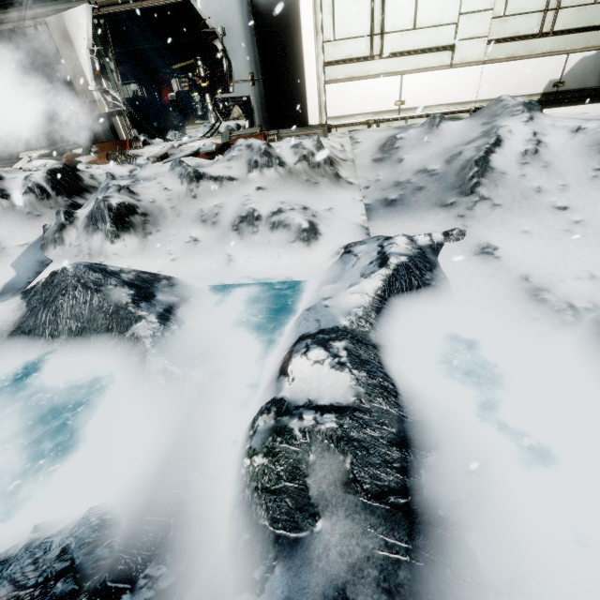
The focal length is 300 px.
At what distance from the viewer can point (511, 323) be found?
2.82 m

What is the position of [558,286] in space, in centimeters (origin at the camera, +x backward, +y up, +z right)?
(-300, 14, 258)

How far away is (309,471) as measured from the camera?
1667mm

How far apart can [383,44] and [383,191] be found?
14.2 ft

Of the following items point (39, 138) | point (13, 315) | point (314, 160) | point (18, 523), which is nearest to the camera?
point (18, 523)

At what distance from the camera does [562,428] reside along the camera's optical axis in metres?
2.12

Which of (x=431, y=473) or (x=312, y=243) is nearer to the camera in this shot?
(x=431, y=473)

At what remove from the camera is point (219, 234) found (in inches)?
177

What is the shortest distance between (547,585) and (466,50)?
9.17m

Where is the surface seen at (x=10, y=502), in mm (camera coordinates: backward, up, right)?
(-2133, -1436, -2056)

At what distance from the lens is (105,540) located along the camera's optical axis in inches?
64.9

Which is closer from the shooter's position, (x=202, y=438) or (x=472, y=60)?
(x=202, y=438)

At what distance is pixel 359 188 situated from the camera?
17.8ft

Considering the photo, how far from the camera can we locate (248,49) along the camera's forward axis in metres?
6.93

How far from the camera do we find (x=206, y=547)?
1.68 metres

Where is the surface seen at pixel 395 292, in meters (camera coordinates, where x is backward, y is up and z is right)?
(-3.15, 0.08, 1.00)

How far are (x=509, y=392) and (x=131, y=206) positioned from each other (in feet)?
17.2

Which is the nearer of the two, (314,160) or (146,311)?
(146,311)

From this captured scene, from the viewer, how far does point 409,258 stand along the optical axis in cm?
329

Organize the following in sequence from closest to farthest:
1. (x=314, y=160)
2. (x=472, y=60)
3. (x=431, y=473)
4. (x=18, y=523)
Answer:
(x=431, y=473) → (x=18, y=523) → (x=314, y=160) → (x=472, y=60)

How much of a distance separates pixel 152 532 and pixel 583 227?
5.12m

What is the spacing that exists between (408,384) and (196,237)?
3572 mm

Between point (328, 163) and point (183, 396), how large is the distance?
468 centimetres
